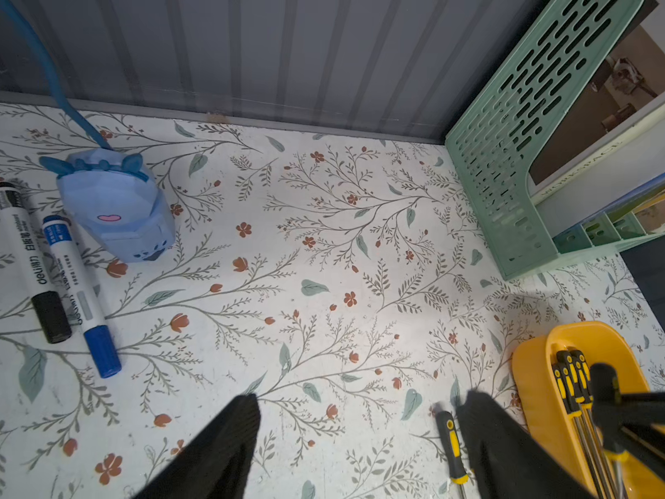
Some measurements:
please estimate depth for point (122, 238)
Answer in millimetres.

238 millimetres.

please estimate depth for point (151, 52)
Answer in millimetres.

320 millimetres.

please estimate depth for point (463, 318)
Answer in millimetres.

348 millimetres.

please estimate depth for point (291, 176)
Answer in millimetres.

362 millimetres.

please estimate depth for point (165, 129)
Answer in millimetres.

340 millimetres.

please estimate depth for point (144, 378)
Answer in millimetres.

245 millimetres.

